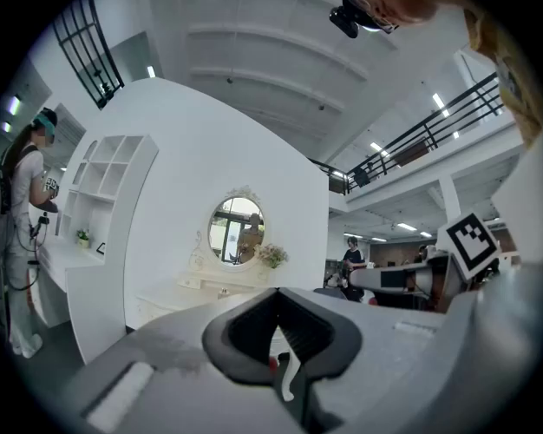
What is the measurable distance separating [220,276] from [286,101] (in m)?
4.689

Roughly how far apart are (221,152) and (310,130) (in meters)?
4.193

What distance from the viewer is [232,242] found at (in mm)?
1023

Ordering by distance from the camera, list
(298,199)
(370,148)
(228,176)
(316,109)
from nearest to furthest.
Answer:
(228,176), (298,199), (316,109), (370,148)

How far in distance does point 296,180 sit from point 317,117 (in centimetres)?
385.5

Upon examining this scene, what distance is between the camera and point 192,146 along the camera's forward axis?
3.595 ft

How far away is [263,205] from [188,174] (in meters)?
0.733

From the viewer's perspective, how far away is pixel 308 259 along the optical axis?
116.1cm

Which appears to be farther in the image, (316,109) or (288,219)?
(316,109)

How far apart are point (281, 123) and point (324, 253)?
447.3 centimetres

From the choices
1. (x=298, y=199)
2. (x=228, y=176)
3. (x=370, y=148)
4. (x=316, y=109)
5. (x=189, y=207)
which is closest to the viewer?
(x=189, y=207)

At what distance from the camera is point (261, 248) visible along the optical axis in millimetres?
946

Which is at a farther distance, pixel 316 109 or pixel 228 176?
pixel 316 109

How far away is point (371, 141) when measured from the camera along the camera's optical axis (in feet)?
13.393

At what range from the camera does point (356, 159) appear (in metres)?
4.129

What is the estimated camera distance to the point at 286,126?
4.005 metres

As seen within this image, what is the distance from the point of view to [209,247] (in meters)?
0.947

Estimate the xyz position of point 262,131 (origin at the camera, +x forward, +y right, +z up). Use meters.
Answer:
(1.323, -0.103, 0.960)

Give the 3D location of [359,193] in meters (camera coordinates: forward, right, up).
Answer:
(2.546, 1.929, 0.513)

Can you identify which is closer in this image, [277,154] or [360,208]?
[277,154]

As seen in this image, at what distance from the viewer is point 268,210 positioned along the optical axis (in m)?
1.123

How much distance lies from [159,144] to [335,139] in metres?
4.360

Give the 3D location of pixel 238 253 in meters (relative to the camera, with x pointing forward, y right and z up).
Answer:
(1.014, -0.262, -0.297)
